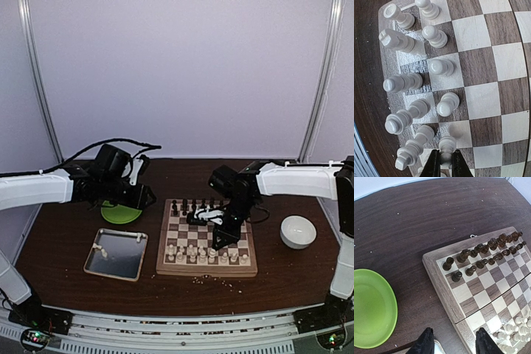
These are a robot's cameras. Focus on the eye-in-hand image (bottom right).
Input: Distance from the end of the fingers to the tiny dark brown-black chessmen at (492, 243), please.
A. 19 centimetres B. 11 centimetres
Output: A
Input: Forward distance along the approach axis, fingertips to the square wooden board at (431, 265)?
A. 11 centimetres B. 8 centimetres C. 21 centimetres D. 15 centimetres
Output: D
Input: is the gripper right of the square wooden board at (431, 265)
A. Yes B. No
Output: A
